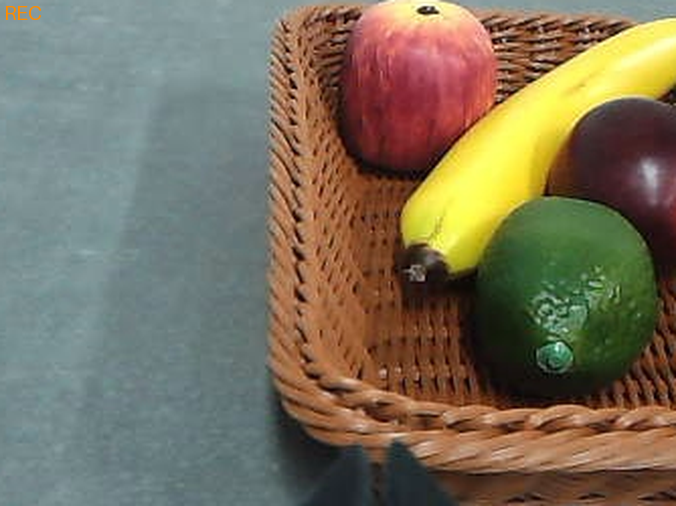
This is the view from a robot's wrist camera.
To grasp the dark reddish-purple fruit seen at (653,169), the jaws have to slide right.
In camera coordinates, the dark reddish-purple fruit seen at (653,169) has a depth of 0.326 m.
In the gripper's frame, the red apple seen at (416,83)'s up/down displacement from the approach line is 0.003 m up.
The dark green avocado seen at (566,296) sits 0.155 m from the gripper's fingertips.
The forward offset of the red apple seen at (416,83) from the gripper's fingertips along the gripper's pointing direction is 0.269 m.
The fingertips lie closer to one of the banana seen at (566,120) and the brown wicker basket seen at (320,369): the brown wicker basket.
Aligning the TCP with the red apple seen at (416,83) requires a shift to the right.
